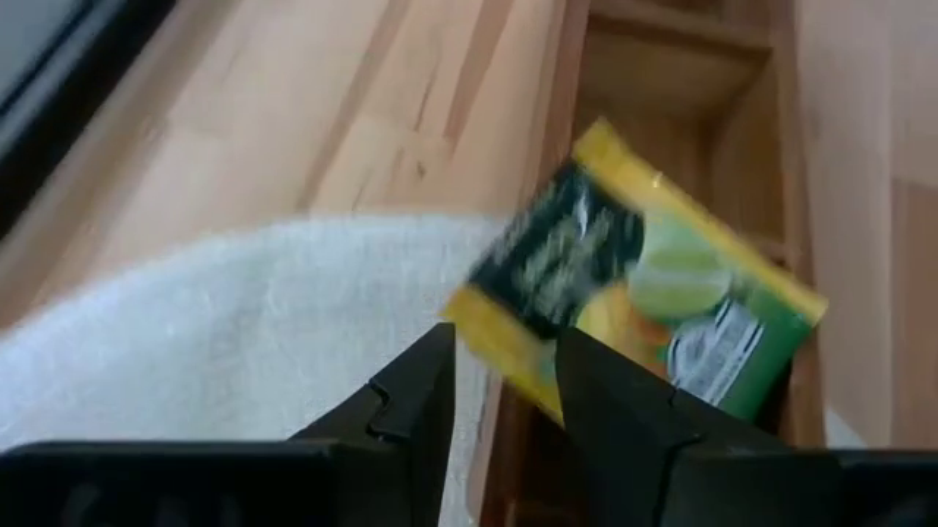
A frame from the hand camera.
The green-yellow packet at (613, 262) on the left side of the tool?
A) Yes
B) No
B) No
